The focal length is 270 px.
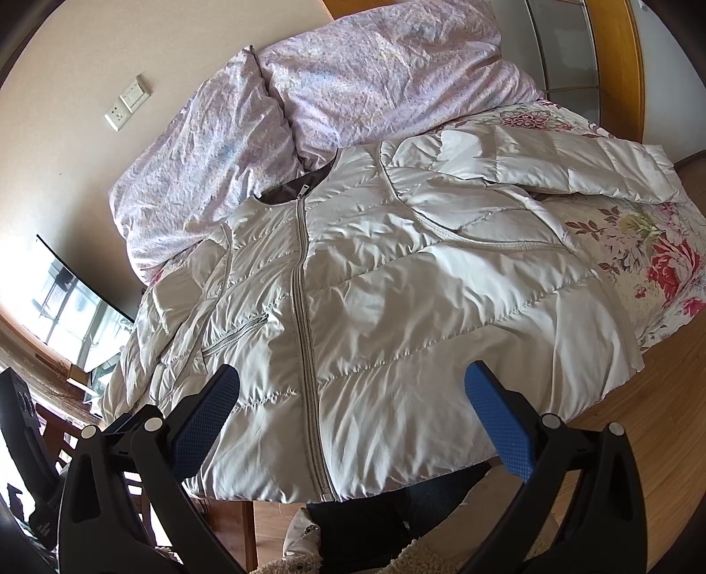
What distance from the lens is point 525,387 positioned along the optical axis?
6.03 inches

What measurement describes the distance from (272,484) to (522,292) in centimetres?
24.8

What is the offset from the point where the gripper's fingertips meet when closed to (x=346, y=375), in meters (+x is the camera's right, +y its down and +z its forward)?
(-0.006, 0.036, 0.085)

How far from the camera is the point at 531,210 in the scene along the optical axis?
0.22 m

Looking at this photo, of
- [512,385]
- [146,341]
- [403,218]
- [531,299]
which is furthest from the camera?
[146,341]

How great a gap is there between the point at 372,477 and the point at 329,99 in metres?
0.60

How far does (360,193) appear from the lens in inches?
14.72

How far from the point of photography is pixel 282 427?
193 mm

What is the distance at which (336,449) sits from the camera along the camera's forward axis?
0.17 metres

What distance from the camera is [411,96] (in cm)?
44.1

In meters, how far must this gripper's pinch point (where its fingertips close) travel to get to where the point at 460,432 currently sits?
0.09

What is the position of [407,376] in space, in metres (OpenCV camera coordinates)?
(0.040, 0.065, 0.187)

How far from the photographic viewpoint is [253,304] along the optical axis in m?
0.30

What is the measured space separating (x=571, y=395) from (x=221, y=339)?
359mm

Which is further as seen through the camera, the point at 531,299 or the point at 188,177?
the point at 188,177

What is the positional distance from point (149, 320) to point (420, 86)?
706mm

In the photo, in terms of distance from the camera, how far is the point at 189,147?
499mm

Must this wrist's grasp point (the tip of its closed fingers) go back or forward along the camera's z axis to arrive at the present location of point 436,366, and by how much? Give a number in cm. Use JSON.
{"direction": "forward", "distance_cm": 5.4}

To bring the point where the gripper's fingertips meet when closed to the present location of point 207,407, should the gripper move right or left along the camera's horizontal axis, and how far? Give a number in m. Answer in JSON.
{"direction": "left", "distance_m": 0.054}

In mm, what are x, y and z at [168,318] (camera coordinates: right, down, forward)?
(-315, 54, 387)

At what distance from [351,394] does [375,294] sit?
96mm

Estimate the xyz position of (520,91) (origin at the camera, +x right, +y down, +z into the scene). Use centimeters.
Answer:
(37.3, -43.2, 39.7)

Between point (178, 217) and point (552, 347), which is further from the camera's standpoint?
point (178, 217)

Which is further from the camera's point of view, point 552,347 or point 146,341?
point 146,341

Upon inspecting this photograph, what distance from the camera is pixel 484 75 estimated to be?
0.39 metres

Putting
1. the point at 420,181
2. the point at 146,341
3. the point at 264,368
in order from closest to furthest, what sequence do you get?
1. the point at 264,368
2. the point at 420,181
3. the point at 146,341

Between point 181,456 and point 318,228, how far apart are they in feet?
1.12
